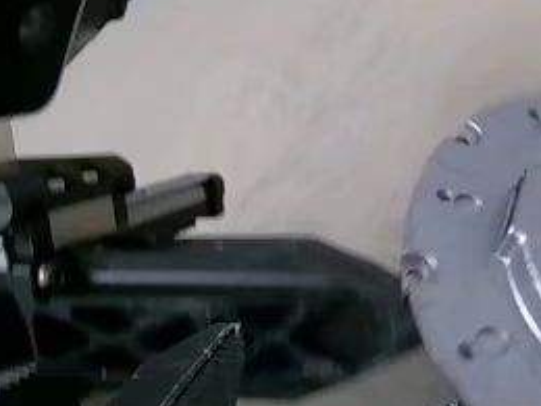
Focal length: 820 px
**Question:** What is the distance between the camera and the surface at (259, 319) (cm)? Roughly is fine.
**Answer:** Estimated at 13 cm.

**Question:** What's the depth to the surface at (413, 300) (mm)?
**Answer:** Approximately 131 mm.

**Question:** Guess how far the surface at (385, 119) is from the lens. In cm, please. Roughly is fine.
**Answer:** 32 cm.

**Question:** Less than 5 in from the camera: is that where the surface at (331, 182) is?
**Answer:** No.

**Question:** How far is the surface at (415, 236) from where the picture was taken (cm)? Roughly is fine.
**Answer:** Around 14 cm.

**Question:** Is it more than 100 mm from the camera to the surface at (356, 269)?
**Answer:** Yes.

